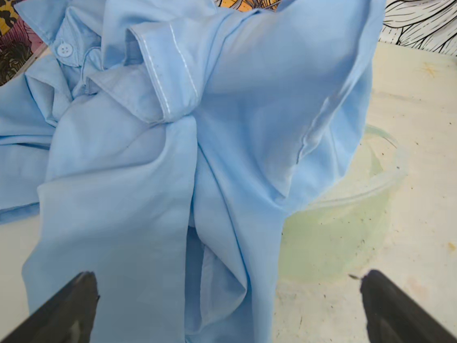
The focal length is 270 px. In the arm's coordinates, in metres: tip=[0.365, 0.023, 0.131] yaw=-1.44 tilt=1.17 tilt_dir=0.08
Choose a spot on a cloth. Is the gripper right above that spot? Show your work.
Cloth: pixel (182, 124)
Where the gripper would land: (208, 333)
Gap right in the image ≈ -0.024 m
Gap up in the image ≈ 0.080 m
Image right, in the arm's axes = (cos(yaw), sin(yaw)) = (cos(-1.44), sin(-1.44)) = (0.130, -0.991)
Image up, in the arm's axes = (-sin(yaw), cos(yaw)) = (0.991, 0.130)
Move = gap right × image right + gap up × image up = -0.024 × (0.130, -0.991) + 0.080 × (0.991, 0.130) = (0.076, 0.034) m
New position = tip + move = (0.365, 0.023) + (0.076, 0.034) = (0.441, 0.057) m
Length of the move = √(0.076² + 0.034²) = 0.083 m
Lined up (within 0.02 m)? 0.083 ≥ 0.02, so no
